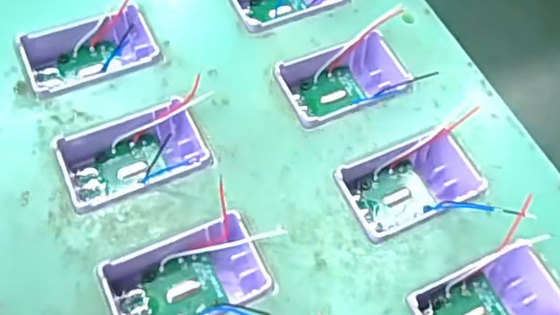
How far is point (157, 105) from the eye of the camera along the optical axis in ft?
0.448

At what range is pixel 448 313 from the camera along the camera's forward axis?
127 mm

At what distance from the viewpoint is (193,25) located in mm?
151

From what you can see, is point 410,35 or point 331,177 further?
point 410,35

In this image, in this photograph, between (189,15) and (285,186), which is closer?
(285,186)

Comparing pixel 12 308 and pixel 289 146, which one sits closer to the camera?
pixel 12 308

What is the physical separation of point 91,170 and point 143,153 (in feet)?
0.041

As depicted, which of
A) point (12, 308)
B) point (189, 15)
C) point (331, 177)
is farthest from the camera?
point (189, 15)

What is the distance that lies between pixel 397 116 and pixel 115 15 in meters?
0.077

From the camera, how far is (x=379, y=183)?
0.141m

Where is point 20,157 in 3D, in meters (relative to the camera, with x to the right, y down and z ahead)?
(-0.058, 0.000, 0.127)

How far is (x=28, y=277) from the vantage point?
11.5 cm

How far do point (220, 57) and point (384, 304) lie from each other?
7.2 cm

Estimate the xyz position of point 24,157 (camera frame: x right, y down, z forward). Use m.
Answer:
(-0.057, 0.000, 0.127)

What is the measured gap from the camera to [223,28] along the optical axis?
0.497ft

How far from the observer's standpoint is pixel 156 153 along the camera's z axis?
14.0 centimetres

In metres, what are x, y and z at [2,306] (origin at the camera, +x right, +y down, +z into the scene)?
(-0.054, 0.029, 0.111)

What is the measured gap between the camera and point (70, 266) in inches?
4.60

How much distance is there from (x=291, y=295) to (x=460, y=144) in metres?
0.056

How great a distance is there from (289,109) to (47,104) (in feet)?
0.187

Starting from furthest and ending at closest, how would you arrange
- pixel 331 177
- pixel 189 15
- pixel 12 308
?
pixel 189 15, pixel 331 177, pixel 12 308

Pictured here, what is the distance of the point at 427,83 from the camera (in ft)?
0.482

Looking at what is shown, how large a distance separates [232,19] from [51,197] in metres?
0.065
